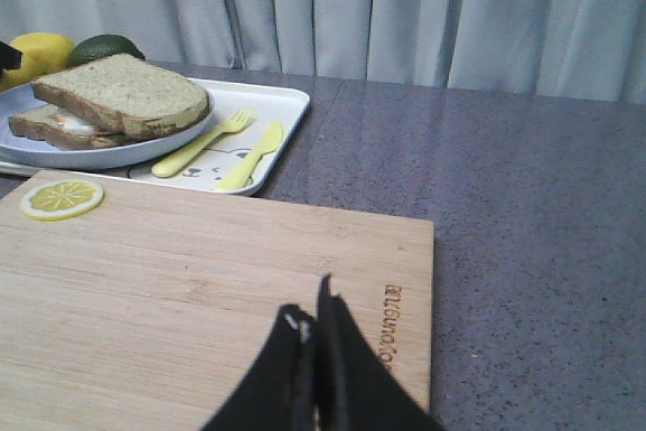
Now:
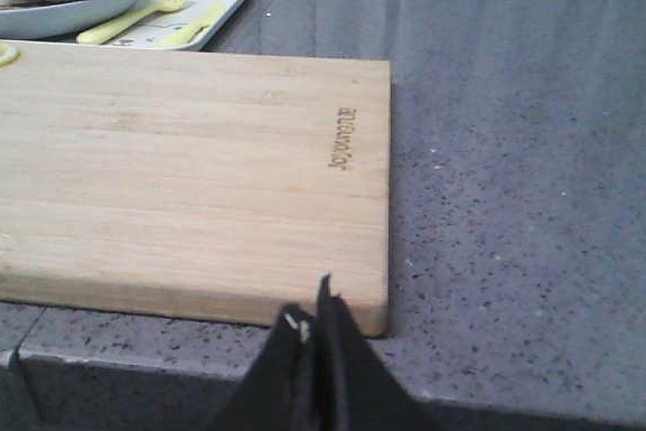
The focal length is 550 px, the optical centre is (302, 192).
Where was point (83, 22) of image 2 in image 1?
[159, 152]
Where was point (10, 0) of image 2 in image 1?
[96, 132]
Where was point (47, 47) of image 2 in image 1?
[128, 186]
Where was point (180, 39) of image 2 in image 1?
[243, 173]
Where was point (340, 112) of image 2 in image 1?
[387, 290]
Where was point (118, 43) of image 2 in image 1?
[187, 173]
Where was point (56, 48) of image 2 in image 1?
[135, 188]
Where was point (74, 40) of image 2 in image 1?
[150, 172]
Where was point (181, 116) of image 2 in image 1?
[246, 287]
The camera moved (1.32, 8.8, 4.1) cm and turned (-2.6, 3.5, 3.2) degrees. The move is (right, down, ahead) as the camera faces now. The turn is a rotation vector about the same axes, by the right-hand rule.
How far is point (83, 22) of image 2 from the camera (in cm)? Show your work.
Match in image 1: (159, 152)
Lens distortion: small
Corrected for the turn = (159, 152) rotated by (2.6, -3.5, -3.2) degrees = (119, 135)
Shift in y = 135 - 22 = 113 px
Pixels from centre = 135 - 192 = -57 px
Depth = (focal length * move down - pixels from centre * move ahead) / shift = (550 * 8.8 - (-57) * 4.1) / 113 = (4840 - (-233.7)) / 113 = 5073.7 / 113 = 44.9 cm
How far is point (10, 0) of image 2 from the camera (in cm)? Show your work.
Match in image 1: (96, 132)
Lens distortion: small
Corrected for the turn = (96, 132) rotated by (2.6, -3.5, -3.2) degrees = (52, 118)
Shift in y = 118 - 0 = 118 px
Pixels from centre = 118 - 192 = -74 px
Depth = (focal length * move down - pixels from centre * move ahead) / shift = (550 * 8.8 - (-74) * 4.1) / 118 = (4840 - (-303.4)) / 118 = 5143.4 / 118 = 43.6 cm
